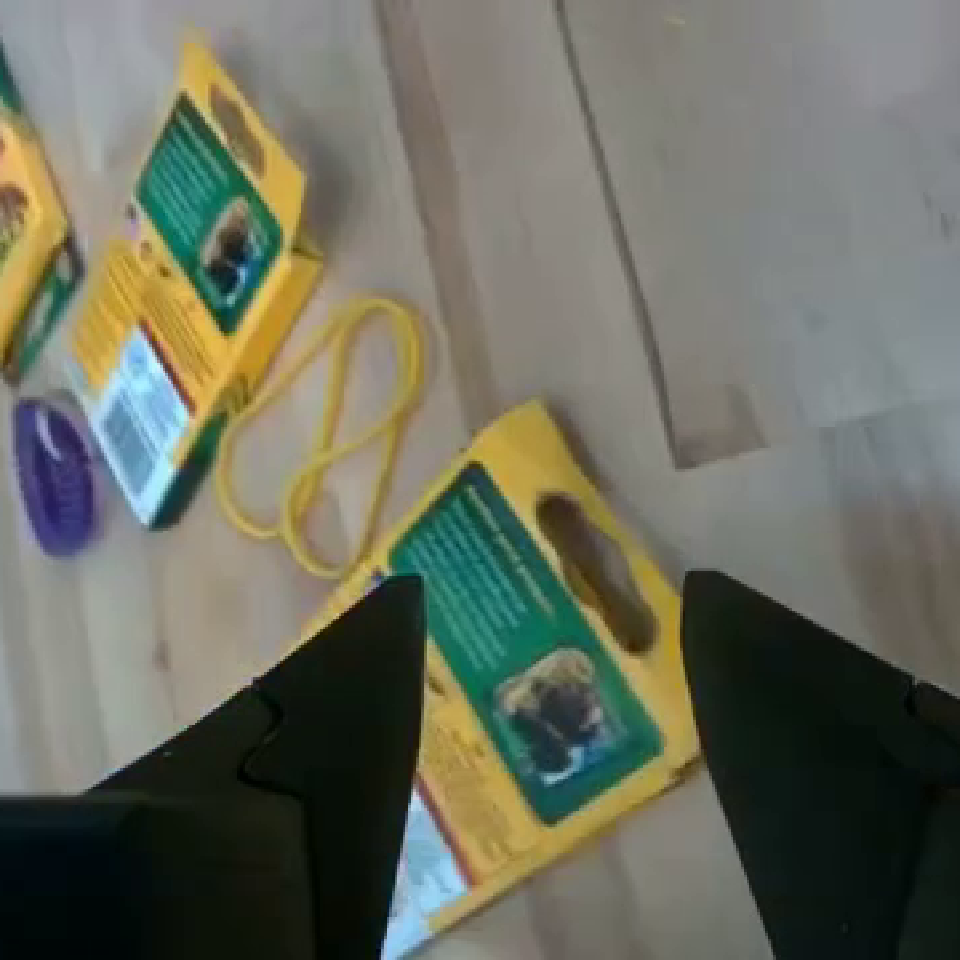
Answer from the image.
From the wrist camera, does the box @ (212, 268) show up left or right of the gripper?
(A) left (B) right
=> A
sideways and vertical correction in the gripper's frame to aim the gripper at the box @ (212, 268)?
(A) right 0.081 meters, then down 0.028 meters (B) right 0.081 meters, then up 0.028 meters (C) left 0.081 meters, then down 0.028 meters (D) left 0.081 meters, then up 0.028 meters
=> D
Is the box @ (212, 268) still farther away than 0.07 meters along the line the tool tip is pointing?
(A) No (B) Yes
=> B
